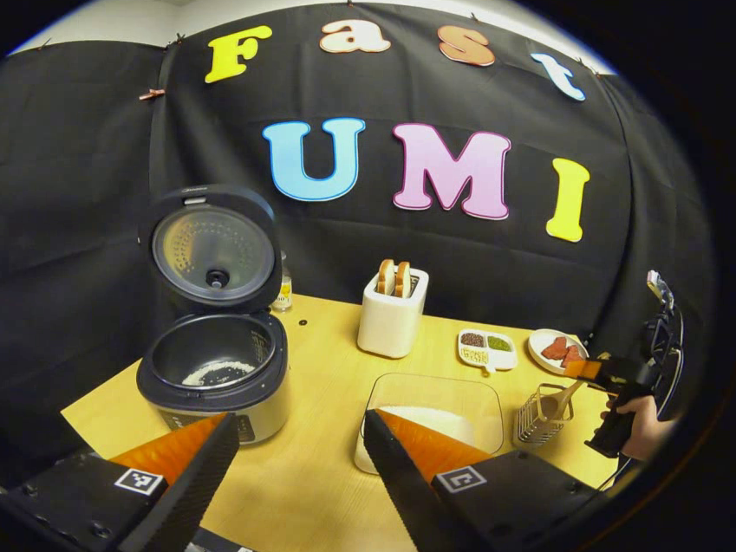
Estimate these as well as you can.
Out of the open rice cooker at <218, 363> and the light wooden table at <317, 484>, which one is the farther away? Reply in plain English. Between the open rice cooker at <218, 363> and the light wooden table at <317, 484>, the object deeper in the scene is the open rice cooker.
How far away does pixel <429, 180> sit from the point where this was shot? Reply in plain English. From where the picture was taken, pixel <429, 180> is about 75.3 centimeters away.
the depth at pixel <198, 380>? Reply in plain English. By my estimate, pixel <198, 380> is 39.0 centimeters from the camera.
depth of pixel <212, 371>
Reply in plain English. By my estimate, pixel <212, 371> is 42.4 centimeters from the camera.
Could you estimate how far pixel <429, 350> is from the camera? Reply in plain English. By my estimate, pixel <429, 350> is 65.3 centimeters from the camera.
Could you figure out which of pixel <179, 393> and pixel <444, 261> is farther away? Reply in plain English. Between pixel <179, 393> and pixel <444, 261>, the more distant from the lens is pixel <444, 261>.
